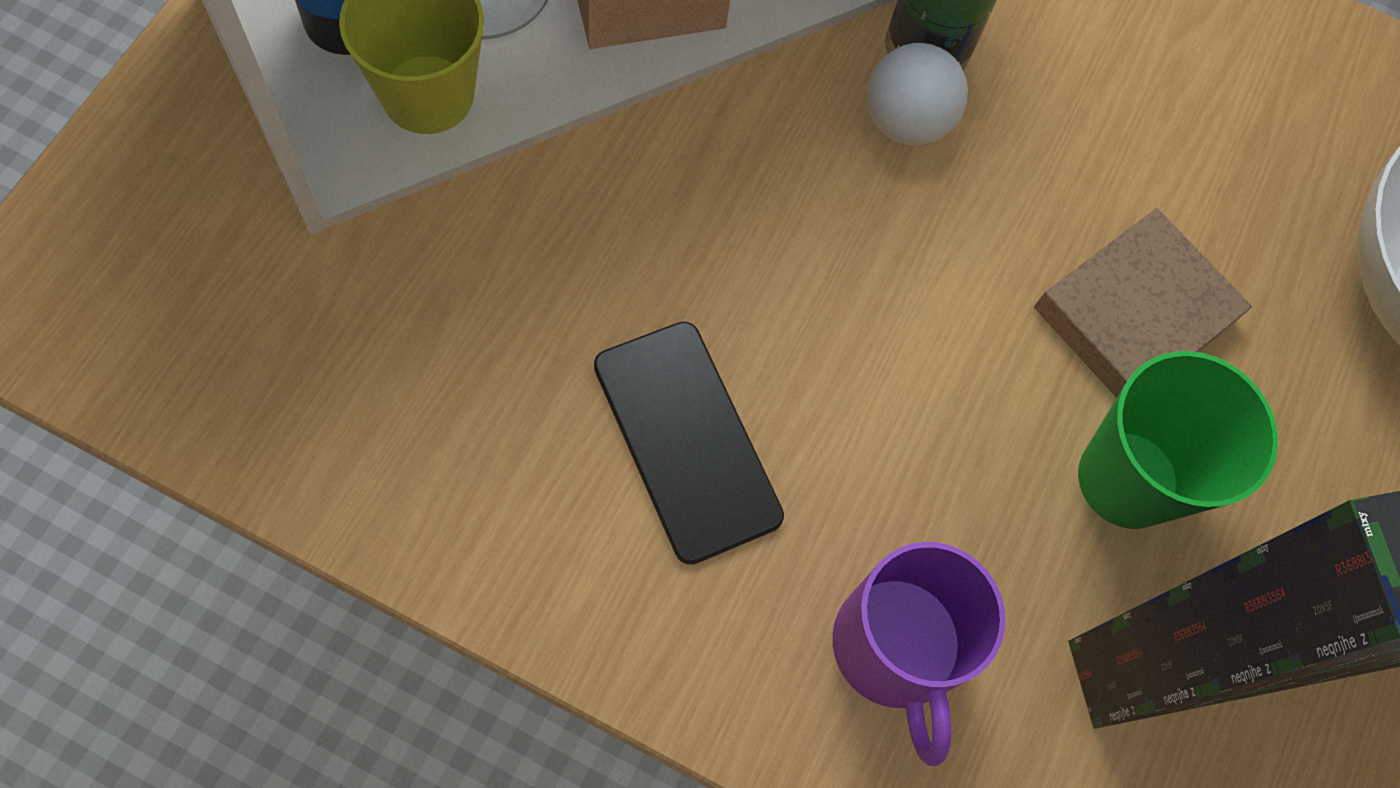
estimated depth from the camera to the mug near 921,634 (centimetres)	77.7
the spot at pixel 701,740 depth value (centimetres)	75.0
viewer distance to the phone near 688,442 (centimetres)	80.3
